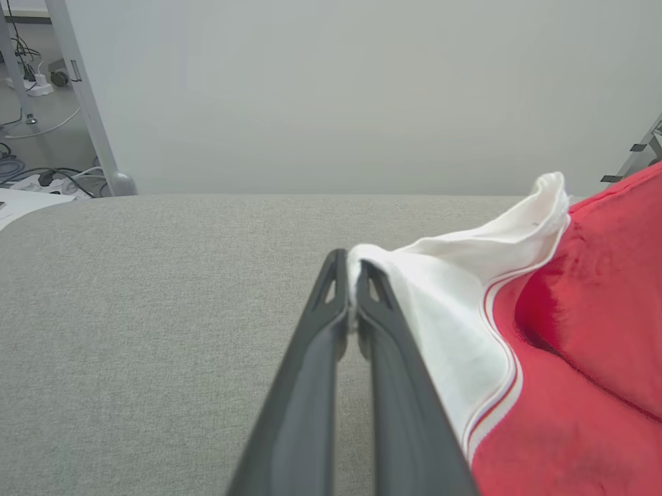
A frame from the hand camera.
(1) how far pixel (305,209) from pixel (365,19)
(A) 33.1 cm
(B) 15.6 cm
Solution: (A)
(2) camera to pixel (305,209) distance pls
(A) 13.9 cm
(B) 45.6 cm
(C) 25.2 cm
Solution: (B)
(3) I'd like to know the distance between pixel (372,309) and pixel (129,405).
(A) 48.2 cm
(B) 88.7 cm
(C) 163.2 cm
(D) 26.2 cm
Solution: (D)
